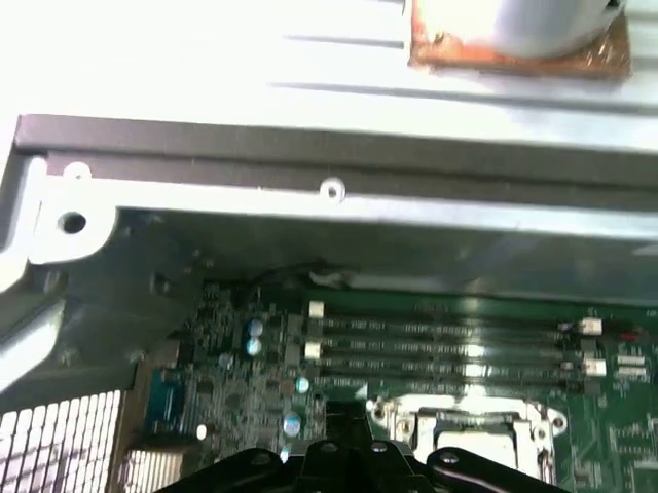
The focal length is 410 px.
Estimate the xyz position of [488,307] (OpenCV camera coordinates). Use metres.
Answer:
(0.088, 0.031, 0.224)

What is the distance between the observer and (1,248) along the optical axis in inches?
3.06

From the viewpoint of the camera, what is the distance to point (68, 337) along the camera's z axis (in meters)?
0.100

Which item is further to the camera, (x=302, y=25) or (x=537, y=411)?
(x=302, y=25)

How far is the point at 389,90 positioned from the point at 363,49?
0.122 feet

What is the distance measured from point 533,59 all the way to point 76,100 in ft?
1.010

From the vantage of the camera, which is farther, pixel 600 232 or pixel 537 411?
pixel 537 411

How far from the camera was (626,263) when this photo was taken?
14.4 cm

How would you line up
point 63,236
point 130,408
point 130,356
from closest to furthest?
point 63,236 → point 130,356 → point 130,408

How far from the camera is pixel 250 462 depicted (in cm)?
10.0

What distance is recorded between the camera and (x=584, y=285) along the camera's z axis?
184 millimetres

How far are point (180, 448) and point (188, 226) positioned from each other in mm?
113

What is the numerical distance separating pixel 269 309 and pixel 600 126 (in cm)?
25.7

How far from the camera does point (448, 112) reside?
27.7 centimetres

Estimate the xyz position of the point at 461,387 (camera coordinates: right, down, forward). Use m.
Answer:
(0.069, 0.072, 0.213)

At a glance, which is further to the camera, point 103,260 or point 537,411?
point 537,411

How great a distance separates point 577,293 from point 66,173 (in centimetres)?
21.7

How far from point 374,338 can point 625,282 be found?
11.7cm

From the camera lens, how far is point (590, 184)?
8.1 cm

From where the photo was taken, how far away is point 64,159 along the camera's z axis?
0.080 metres

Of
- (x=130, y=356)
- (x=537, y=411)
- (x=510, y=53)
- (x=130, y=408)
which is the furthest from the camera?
(x=510, y=53)

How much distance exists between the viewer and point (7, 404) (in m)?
0.108

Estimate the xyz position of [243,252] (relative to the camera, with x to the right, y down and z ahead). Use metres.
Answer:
(-0.035, 0.000, 0.165)
